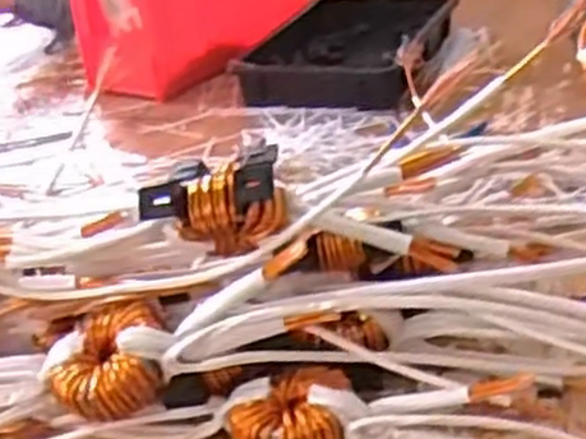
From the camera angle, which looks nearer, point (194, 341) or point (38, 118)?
point (194, 341)

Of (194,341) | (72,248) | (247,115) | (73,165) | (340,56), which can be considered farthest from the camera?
(340,56)

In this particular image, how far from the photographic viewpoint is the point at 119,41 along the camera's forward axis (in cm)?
132.8

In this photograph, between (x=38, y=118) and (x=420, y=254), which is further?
(x=38, y=118)

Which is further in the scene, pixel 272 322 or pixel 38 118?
pixel 38 118

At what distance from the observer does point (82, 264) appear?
2.417 ft

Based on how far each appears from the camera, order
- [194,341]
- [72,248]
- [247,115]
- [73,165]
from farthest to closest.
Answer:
[247,115]
[73,165]
[72,248]
[194,341]

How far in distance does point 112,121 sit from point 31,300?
0.580m

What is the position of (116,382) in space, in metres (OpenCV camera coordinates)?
(-0.123, 0.114, 0.642)

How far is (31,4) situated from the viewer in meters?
1.617

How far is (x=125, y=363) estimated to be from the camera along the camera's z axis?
0.651 m

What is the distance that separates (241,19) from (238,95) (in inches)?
6.06

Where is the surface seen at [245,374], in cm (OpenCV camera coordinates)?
(-3.5, 11.5, 67.7)

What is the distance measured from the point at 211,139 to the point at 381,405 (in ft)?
2.068

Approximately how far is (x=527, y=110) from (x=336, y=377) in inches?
24.48

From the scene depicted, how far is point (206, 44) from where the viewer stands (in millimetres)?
1391

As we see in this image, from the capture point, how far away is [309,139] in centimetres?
115.1

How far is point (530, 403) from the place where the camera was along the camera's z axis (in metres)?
0.670

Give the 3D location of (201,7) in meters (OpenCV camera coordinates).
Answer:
(-0.135, -0.312, 1.368)

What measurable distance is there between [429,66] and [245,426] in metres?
0.685

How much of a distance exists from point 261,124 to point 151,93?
0.184m

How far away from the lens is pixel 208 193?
0.663 metres

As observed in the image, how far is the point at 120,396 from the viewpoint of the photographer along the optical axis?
0.645 meters
